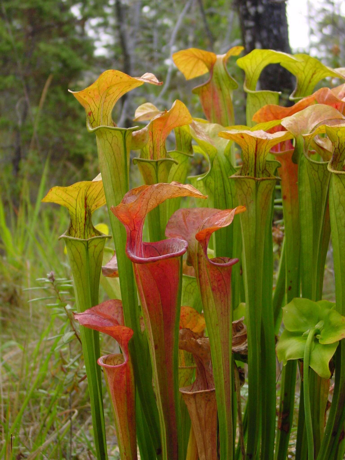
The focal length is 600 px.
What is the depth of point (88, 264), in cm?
68.8
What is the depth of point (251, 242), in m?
0.676
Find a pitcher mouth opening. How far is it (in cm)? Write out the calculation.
Location: (158, 251)
Edge pixels: (128, 256), (187, 244)
Size in pixels = √((187 - 128)² + (256 - 244)²) = 60 px
Actual size ≈ 6.2 cm
Distance = focal length · actual size / size in pixels = 600 · 6.2 / 60 = 62.0 cm
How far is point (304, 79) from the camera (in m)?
0.812
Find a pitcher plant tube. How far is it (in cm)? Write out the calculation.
Location: (115, 191)
Edge pixels: (104, 72), (154, 453)
Size in pixels = √((154 - 104)² + (453 - 72)²) = 384 px
Actual size ≈ 41.5 cm
Distance = focal length · actual size / size in pixels = 600 · 41.5 / 384 = 64.8 cm
